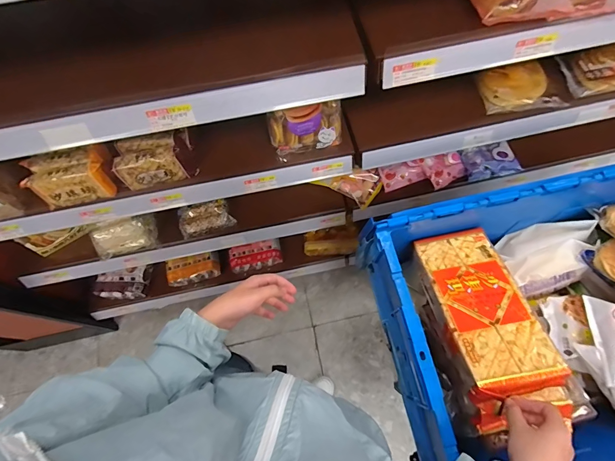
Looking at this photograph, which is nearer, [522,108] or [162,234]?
[522,108]

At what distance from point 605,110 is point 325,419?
2.848 feet

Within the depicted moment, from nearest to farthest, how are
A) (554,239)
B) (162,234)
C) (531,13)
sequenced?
(531,13), (554,239), (162,234)

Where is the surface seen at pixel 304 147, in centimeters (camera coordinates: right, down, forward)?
(-0.5, -16.6, 69.6)

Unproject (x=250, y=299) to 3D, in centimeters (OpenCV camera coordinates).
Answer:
(-7.5, 9.1, 45.4)

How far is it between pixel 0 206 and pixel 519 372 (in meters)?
0.90

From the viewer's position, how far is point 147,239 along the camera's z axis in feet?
3.02

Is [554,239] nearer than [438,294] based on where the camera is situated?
No

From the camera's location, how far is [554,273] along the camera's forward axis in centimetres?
63.0

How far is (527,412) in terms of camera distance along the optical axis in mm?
423

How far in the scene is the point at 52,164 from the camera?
0.65m

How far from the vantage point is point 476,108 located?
765mm

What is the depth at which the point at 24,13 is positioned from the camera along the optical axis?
0.35 meters

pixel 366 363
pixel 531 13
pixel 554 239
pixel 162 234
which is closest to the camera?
pixel 531 13

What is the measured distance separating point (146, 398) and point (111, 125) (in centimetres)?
36.8

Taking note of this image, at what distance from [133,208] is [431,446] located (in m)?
0.68

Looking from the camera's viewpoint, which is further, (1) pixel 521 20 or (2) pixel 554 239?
(2) pixel 554 239

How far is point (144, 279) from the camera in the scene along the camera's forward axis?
3.970 ft

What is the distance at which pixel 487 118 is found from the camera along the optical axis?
71.2cm

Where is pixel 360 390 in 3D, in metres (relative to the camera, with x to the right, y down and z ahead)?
(0.194, 0.586, 1.276)

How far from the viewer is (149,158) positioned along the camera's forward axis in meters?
0.64

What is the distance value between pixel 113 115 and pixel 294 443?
0.47 m

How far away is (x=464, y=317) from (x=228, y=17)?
56.1 cm
